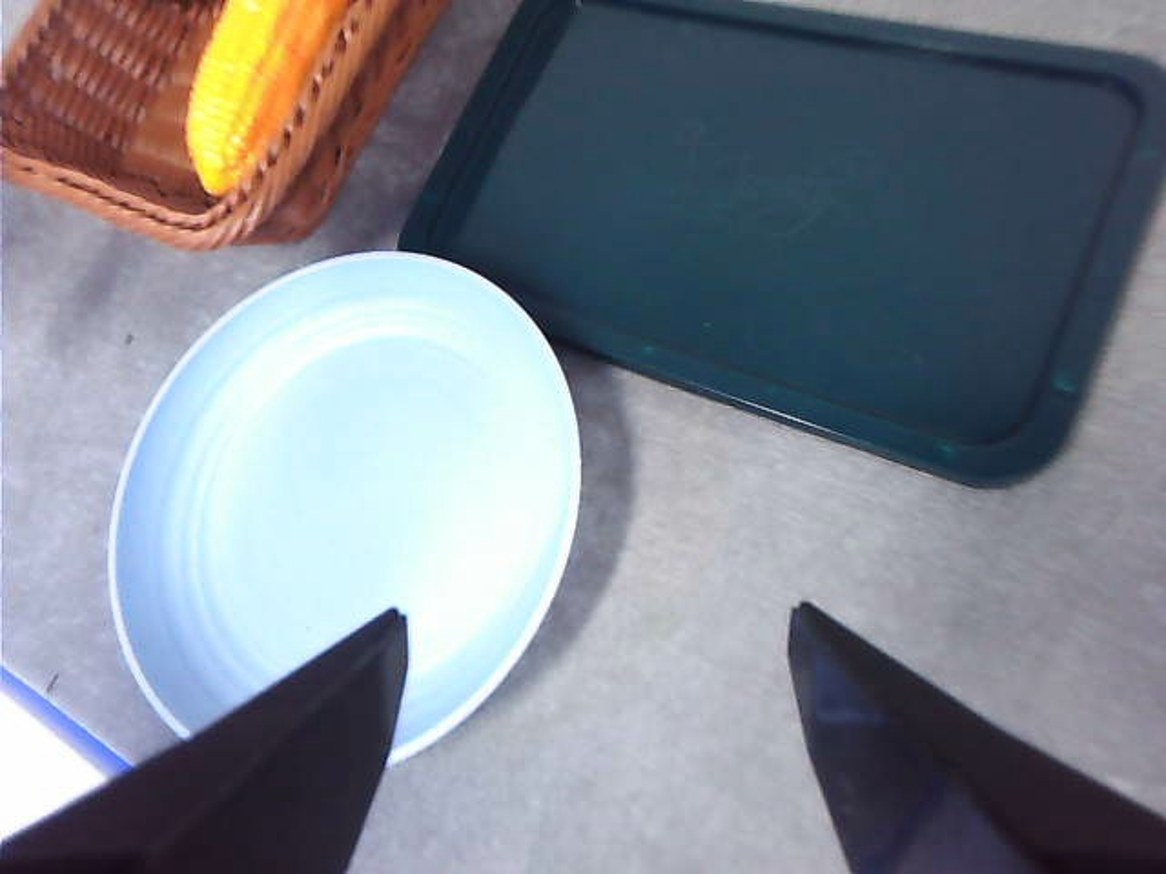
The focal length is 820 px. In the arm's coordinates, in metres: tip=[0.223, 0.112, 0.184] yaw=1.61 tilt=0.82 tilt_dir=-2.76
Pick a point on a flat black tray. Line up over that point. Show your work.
Flat black tray: at (802, 219)
Spot straight below the gripper: (764, 705)
Offset right in the picture ≈ 0.028 m
Offset up in the picture ≈ 0.172 m
Picture right, in the arm's axes = (cos(yaw), sin(yaw)) = (cos(1.61), sin(1.61)) = (-0.039, 0.999)
Picture up, in the arm's axes = (-sin(yaw), cos(yaw)) = (-0.999, -0.039)
Move = offset right × picture right + offset up × picture up = 0.028 × (-0.039, 0.999) + 0.172 × (-0.999, -0.039) = (-0.173, 0.021) m
Goal = tip + move = (0.223, 0.112) + (-0.173, 0.021) = (0.050, 0.133) m
Length of the move = √((-0.173)² + 0.021²) = 0.174 m
Lined up to begin with (within 0.02 m)? 0.174 ≥ 0.02, so no
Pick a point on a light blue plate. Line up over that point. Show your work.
Light blue plate: at (348, 481)
Spot straight below the gripper: (764, 705)
Offset right in the picture ≈ -0.159 m
Offset up in the picture ≈ 0.088 m
Picture right, in the arm's axes = (cos(yaw), sin(yaw)) = (cos(1.61), sin(1.61)) = (-0.039, 0.999)
Picture up, in the arm's axes = (-sin(yaw), cos(yaw)) = (-0.999, -0.039)
Move = offset right × picture right + offset up × picture up = -0.159 × (-0.039, 0.999) + 0.088 × (-0.999, -0.039) = (-0.082, -0.162) m
Goal = tip + move = (0.223, 0.112) + (-0.082, -0.162) = (0.141, -0.050) m
Length of the move = √((-0.082)² + (-0.162)²) = 0.182 m
Lined up to begin with (within 0.02 m)? 0.182 ≥ 0.02, so no
